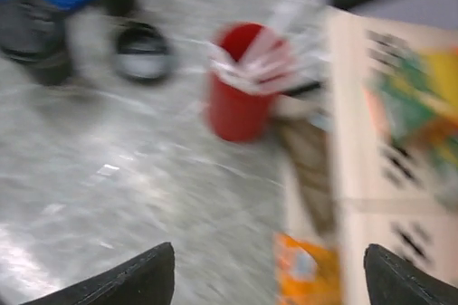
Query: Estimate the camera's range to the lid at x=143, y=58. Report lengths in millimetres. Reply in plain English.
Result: Looks like 568 millimeters.
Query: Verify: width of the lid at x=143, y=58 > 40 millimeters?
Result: Yep
